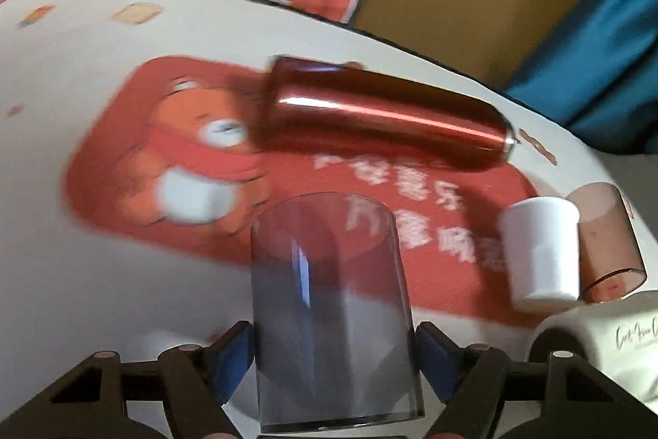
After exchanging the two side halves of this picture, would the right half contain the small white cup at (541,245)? No
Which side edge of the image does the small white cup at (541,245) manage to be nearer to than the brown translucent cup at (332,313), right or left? Right
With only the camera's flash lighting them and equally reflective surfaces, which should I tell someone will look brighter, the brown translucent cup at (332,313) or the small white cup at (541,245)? The brown translucent cup
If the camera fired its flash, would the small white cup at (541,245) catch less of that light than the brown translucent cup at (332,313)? Yes
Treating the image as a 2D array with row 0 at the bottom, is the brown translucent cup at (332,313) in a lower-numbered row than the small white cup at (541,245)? Yes
